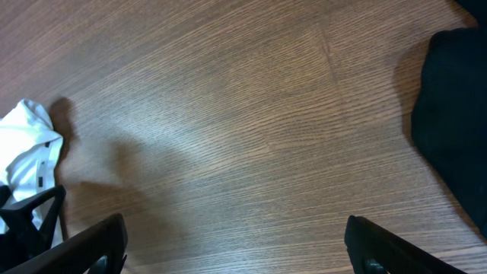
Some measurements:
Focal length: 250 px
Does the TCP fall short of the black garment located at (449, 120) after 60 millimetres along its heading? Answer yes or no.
Yes
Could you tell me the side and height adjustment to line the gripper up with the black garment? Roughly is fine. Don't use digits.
One hundred sixty-one millimetres to the right; four millimetres up
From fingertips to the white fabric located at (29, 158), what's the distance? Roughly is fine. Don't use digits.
Three hundred forty-four millimetres
